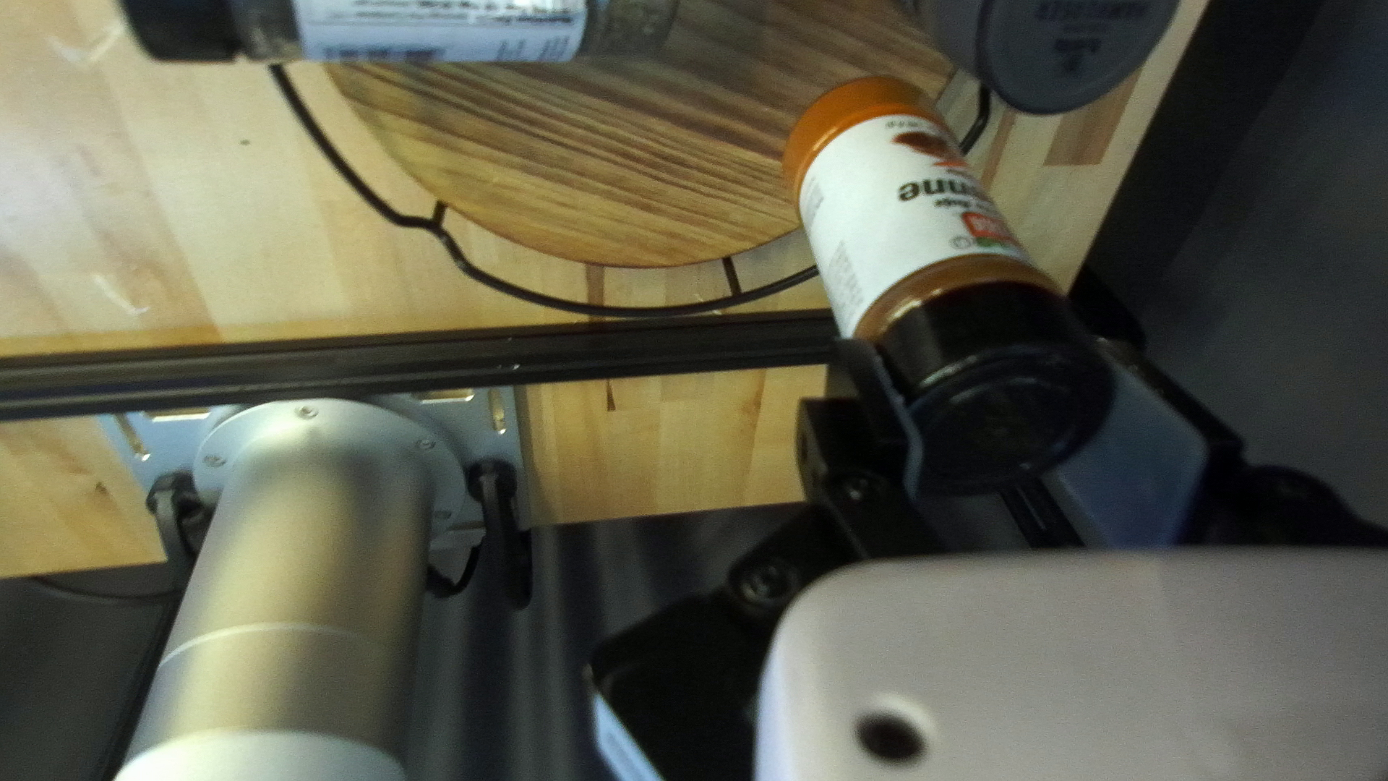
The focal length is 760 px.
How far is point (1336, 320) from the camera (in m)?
0.409
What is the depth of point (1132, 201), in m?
0.507
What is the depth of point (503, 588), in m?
0.445
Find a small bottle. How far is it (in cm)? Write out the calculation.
Pixel: (942, 293)
Edges: (842, 332), (1015, 239)
Size in pixels = sqrt((1015 - 842)^2 + (332 - 239)^2) = 196 px
True size ≈ 3.9 cm
Depth = focal length * true size / size in pixels = 760 * 3.9 / 196 = 15.1 cm
